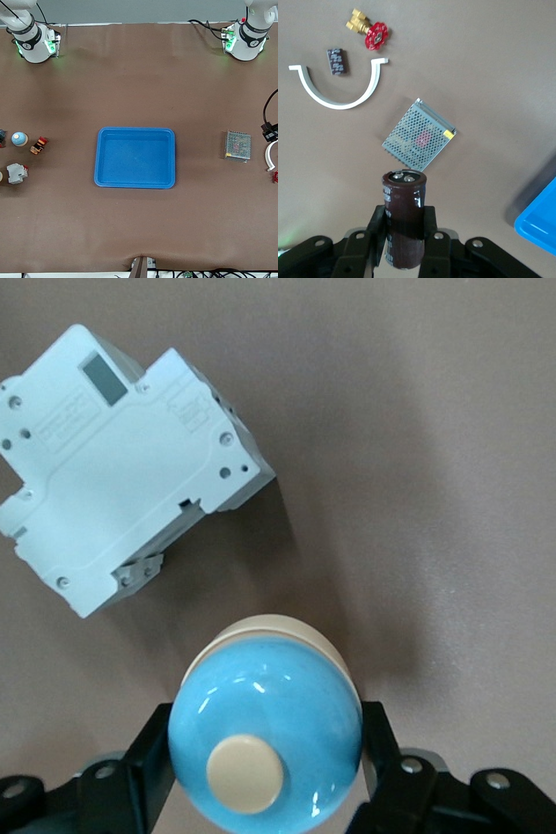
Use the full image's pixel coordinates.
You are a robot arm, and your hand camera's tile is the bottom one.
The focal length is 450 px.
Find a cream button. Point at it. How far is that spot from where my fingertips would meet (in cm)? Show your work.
Where the fingertips would meet: pixel (269, 720), depth ≈ 16.4 cm
Cream button: pixel (244, 775), depth ≈ 11.2 cm
Forward = object depth - fingertip depth = 11.2 - 16.4 = -5.2 cm
Right of the fingertips ≈ -0.3 cm
Down from the fingertips ≈ -0.5 cm
Straight-line distance = sqrt(forward^2 + right^2 + down^2) = sqrt((-5.2)^2 + (-0.3)^2 + (-0.5)^2) = 5.2 cm
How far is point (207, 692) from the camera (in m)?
0.123
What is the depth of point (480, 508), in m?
0.157
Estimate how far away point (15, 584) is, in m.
0.175
